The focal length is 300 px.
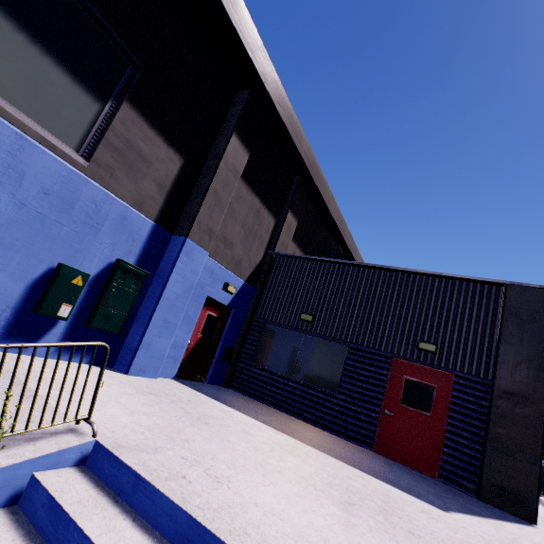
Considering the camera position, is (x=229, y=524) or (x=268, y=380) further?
(x=268, y=380)

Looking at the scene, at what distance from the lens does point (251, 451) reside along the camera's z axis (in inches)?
178

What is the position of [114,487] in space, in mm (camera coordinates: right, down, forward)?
(-1504, 2066, 2873)

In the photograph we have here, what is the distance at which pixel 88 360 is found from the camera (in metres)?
6.55

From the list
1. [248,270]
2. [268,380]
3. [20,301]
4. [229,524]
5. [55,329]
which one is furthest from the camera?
[248,270]

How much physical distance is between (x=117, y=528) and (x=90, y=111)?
6803mm

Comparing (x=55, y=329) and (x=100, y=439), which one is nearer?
(x=100, y=439)

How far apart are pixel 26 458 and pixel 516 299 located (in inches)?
377

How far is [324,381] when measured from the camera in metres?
9.06

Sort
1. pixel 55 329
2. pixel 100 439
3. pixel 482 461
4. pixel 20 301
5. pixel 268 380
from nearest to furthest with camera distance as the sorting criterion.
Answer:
pixel 100 439 → pixel 20 301 → pixel 55 329 → pixel 482 461 → pixel 268 380

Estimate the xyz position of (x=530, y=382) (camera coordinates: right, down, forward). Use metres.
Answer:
(5.78, 2.48, 6.76)

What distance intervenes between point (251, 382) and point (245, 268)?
12.5 ft

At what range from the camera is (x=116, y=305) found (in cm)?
671

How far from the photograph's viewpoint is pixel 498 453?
6530 mm

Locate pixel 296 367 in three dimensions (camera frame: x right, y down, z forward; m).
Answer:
(0.78, 3.04, 9.60)

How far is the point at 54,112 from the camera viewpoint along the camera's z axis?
5535mm

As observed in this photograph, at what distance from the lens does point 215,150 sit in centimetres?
863

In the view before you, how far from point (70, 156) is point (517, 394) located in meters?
10.6

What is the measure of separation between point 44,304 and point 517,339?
1016 centimetres

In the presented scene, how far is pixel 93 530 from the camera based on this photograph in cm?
230

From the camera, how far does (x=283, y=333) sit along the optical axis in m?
10.3

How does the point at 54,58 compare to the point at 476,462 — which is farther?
the point at 476,462

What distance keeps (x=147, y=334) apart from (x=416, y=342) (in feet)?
23.0
